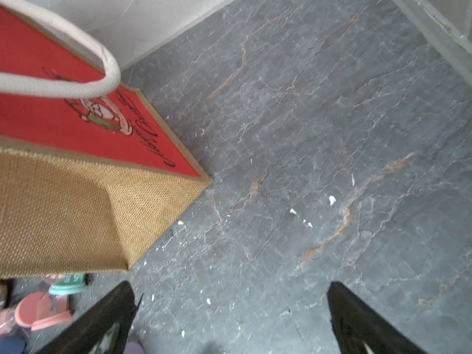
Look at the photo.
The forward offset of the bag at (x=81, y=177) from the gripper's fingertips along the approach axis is 13.2 cm.
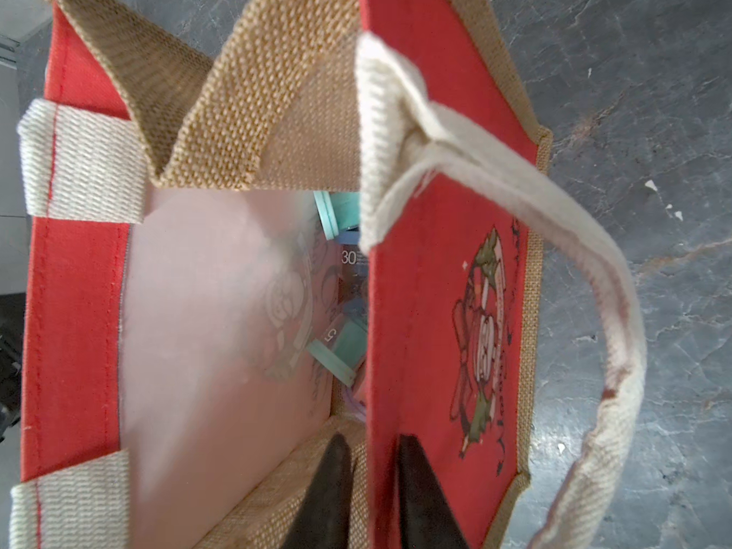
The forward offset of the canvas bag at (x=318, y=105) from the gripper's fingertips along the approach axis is 4.3 cm.
